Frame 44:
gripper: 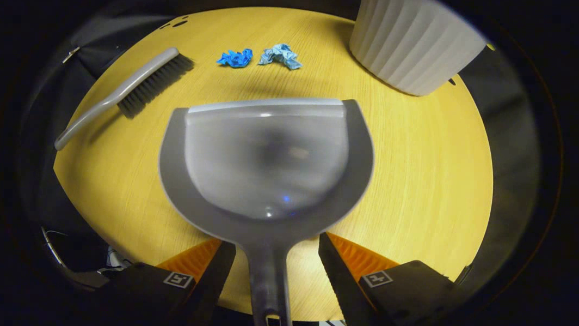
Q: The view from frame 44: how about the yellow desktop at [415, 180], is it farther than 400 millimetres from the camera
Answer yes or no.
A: No
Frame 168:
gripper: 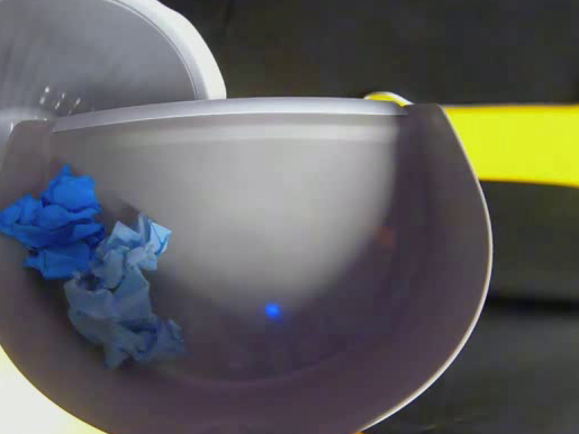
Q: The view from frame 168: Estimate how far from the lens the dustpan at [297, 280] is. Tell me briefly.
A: Approximately 156 millimetres.
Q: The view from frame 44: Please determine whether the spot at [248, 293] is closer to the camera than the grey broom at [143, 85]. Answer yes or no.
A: Yes
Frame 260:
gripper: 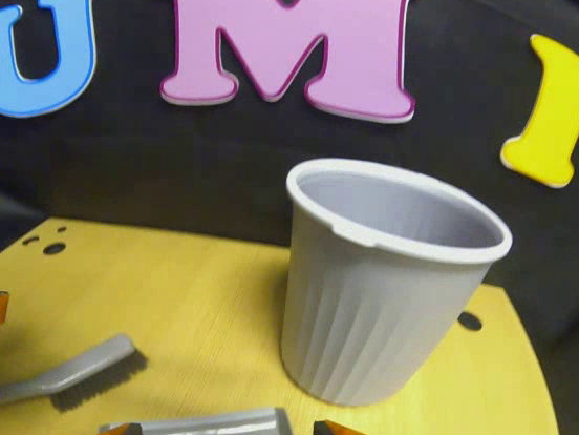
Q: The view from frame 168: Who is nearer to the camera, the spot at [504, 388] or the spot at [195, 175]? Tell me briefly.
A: Going with the spot at [195, 175].
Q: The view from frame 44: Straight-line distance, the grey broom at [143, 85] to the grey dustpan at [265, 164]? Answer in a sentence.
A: It comes to 249 millimetres.
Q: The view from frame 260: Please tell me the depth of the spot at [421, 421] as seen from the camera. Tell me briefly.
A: 308 millimetres or so.
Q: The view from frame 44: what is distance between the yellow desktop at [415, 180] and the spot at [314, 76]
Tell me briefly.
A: Roughly 216 millimetres in a straight line.
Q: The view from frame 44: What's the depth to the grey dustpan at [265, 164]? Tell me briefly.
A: Estimated at 176 millimetres.
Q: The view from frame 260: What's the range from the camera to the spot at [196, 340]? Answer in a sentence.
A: That's 394 millimetres.
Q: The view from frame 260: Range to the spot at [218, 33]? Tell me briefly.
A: Roughly 337 millimetres.
